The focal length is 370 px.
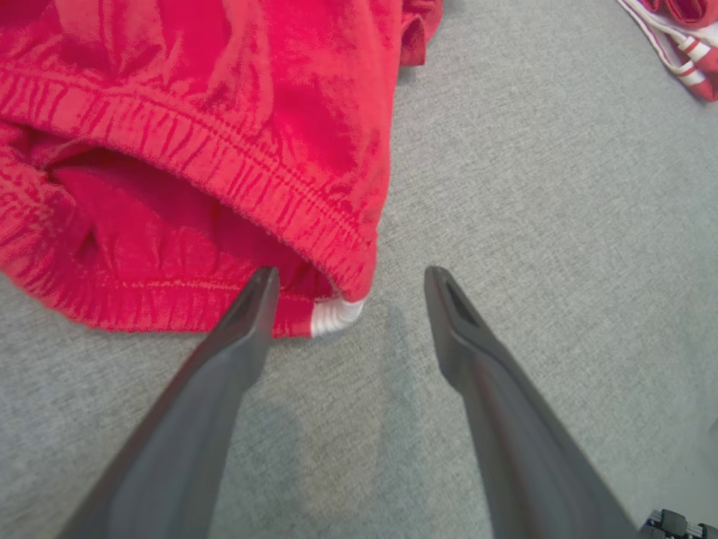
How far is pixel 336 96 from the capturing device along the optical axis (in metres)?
0.102

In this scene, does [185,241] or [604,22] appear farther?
[604,22]

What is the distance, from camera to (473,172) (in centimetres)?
16.1

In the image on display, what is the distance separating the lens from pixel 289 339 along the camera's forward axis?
0.384ft

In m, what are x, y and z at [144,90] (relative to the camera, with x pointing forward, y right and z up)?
(0.089, -0.055, 0.046)

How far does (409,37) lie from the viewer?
0.147 metres

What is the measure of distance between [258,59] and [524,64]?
0.168 m

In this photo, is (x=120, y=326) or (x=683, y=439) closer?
(x=120, y=326)

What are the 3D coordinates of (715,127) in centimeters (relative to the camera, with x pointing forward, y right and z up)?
(25.6, 25.4, 10.1)

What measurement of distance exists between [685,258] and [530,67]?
0.135 m

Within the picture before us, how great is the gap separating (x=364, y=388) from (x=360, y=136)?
0.260ft

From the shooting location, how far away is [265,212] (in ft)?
0.306

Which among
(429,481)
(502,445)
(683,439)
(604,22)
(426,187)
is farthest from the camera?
(604,22)

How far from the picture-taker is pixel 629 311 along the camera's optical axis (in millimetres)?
175

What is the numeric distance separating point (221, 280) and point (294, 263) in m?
0.023

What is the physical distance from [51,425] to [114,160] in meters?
0.077

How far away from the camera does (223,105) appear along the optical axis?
92 millimetres

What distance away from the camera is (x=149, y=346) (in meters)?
0.105

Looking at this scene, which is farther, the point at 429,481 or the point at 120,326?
the point at 429,481

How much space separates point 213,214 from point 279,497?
87mm

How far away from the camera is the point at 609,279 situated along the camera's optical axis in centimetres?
17.4

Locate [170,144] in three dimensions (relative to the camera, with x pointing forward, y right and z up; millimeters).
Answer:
(86, -47, 31)

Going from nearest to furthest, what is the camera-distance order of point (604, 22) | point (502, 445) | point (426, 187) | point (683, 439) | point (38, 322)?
point (502, 445) → point (38, 322) → point (426, 187) → point (683, 439) → point (604, 22)
